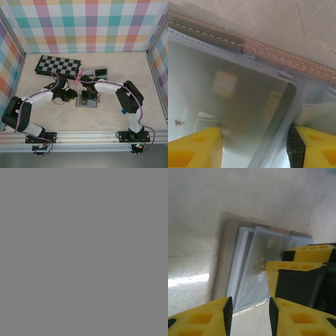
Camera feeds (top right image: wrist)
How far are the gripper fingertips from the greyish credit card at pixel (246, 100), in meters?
Roughly 0.021 meters.
